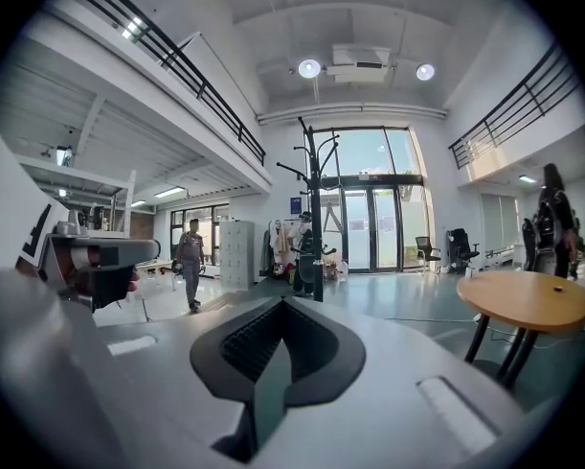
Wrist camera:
I need to know if pixel (x=263, y=291) is closer than 5.7 m to the camera. Return a boolean. true
How far away does pixel (x=239, y=205) sit from the point where this was shot? about 4.19 m
Need the closer of pixel (x=346, y=170) and pixel (x=371, y=293) to the camera. pixel (x=371, y=293)
